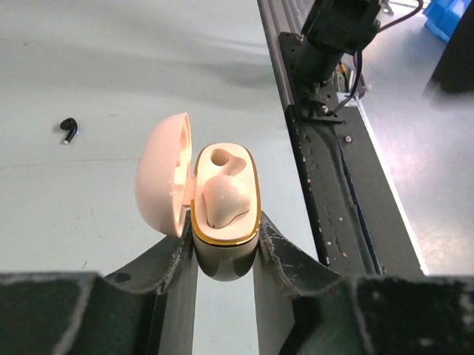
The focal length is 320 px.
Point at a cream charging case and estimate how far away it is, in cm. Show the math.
Pixel: (217, 191)
Endpoints: (139, 160), (258, 230)
Size in pixels = sqrt((258 - 139)^2 + (230 - 160)^2) = 138 px
Physical size: about 4.2 cm
Distance = focal length * physical size / size in pixels = 320 * 4.2 / 138 = 9.7 cm
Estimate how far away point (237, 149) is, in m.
0.129
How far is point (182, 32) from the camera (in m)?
0.512
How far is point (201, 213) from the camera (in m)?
0.101
